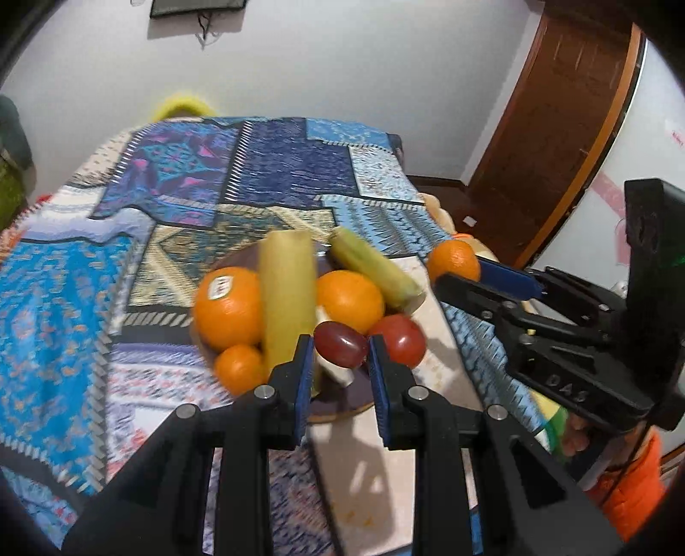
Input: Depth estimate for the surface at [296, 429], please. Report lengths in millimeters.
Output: 69
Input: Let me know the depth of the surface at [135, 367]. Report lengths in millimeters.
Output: 152
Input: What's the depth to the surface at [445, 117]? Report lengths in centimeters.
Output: 144.7
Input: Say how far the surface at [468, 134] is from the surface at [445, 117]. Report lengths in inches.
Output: 13.0
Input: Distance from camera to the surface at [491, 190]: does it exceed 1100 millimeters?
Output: yes
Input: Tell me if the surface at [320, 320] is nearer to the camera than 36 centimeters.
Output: yes
